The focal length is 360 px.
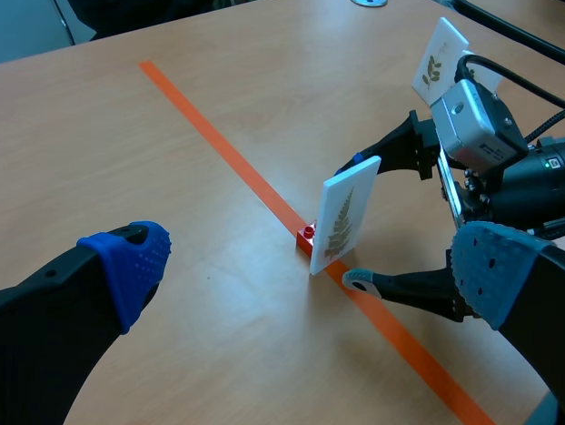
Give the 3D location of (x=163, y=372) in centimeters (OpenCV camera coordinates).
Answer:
(-9.0, 12.1, 26.6)

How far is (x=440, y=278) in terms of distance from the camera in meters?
0.214

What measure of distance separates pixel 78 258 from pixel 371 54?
564mm

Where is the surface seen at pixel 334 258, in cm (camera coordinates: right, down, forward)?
(4.7, 4.2, 32.0)

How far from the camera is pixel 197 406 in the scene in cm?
25.3

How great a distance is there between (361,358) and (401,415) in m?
0.047

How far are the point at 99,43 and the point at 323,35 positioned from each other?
33.9 centimetres

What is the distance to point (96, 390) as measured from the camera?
0.255m

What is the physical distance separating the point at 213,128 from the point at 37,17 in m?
0.768

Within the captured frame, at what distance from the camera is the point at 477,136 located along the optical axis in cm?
18.5

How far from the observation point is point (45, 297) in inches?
2.76

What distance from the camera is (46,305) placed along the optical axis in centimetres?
7.0

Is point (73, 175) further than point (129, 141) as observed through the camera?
No

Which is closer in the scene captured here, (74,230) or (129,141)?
(74,230)

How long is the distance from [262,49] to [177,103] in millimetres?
171

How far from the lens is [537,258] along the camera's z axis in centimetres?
7.8

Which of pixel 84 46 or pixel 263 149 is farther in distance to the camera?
pixel 84 46

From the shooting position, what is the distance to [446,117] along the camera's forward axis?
8.04 inches

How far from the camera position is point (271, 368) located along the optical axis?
27.2cm

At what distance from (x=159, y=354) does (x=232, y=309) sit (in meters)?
0.066

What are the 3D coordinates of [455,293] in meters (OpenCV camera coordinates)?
(0.101, 0.047, 0.206)

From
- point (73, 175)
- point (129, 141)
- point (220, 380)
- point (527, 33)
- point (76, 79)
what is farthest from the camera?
point (527, 33)

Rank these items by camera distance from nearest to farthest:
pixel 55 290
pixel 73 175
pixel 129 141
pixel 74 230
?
pixel 55 290 → pixel 74 230 → pixel 73 175 → pixel 129 141
